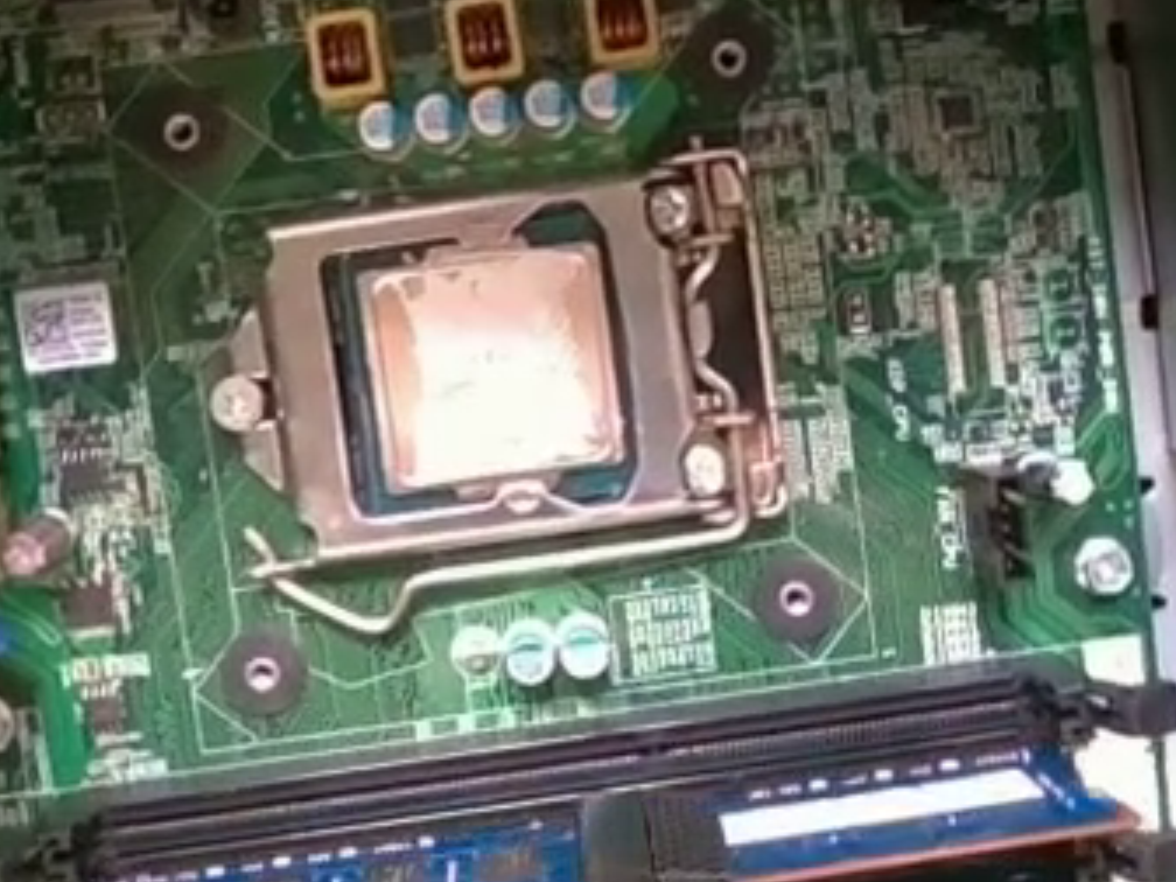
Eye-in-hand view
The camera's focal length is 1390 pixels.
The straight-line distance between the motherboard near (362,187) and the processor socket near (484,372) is three centimetres.
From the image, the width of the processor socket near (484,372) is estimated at five centimetres.
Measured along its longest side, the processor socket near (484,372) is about seven centimetres.
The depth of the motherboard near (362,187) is nineteen centimetres.
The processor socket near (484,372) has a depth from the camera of nineteen centimetres.
